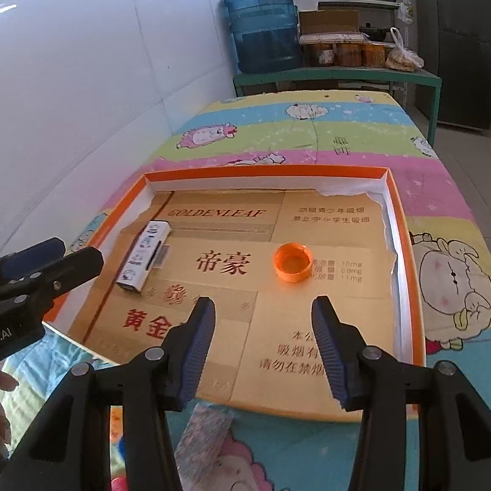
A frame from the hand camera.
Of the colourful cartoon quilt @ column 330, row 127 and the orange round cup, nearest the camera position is the orange round cup.
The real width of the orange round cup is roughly 3.1 cm.
